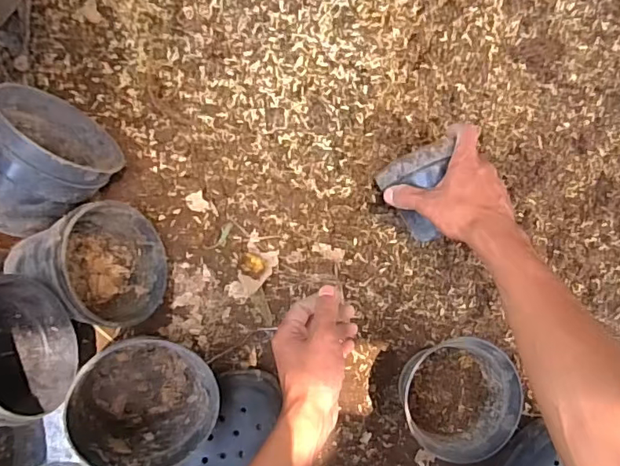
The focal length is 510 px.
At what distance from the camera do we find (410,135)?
0.547 meters

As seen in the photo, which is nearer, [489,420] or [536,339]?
[536,339]

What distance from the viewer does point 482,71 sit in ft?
1.819

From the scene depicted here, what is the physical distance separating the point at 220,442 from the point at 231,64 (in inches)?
15.54

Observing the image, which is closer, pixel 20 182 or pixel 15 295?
pixel 15 295

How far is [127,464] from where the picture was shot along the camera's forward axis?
498 millimetres

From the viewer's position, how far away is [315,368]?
1.434 ft

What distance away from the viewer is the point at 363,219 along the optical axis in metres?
0.598

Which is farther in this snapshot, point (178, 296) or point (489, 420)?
point (178, 296)

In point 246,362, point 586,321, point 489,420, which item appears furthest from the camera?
point 246,362

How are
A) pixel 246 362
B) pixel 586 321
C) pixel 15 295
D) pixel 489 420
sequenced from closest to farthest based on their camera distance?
pixel 586 321
pixel 15 295
pixel 489 420
pixel 246 362

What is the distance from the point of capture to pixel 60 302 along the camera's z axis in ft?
1.659

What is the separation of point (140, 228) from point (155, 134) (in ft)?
0.356

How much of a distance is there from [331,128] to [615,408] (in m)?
0.368

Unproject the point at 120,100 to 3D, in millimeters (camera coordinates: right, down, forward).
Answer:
(-209, -146, 637)

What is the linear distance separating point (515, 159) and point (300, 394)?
1.318ft

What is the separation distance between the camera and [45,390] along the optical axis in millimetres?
485

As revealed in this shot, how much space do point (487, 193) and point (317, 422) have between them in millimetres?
256

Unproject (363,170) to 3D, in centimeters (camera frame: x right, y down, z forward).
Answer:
(6.2, -6.6, 56.4)

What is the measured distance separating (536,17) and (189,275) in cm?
46.1

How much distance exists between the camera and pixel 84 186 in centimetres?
56.7

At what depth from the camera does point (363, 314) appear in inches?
24.03

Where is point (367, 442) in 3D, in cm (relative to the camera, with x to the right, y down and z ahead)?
(7.2, 25.6, 60.1)
